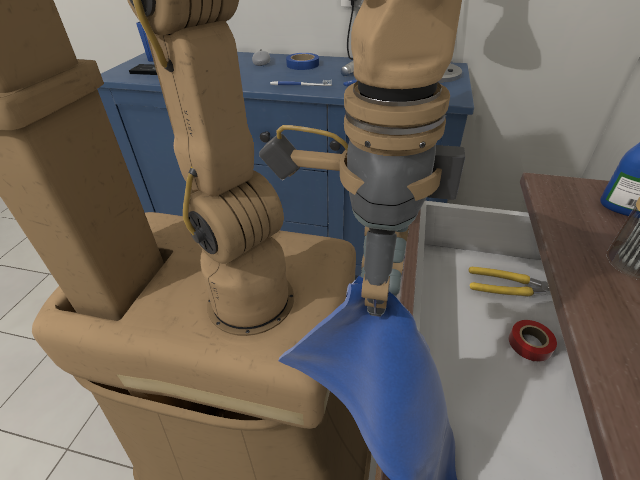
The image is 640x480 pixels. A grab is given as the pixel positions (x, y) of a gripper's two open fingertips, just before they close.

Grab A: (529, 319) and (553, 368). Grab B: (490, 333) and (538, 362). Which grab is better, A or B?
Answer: A

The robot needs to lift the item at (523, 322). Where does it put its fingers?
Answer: [[503, 327], [559, 358]]

